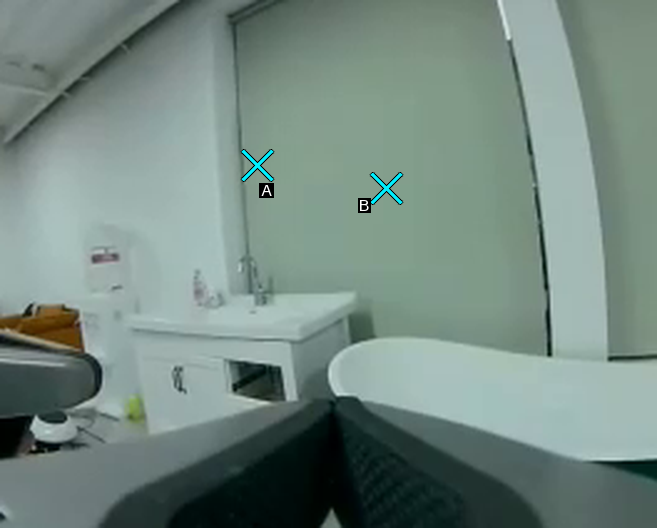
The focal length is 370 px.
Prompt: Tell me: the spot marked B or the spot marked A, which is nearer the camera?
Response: the spot marked B

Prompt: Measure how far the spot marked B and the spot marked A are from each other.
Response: 79 cm

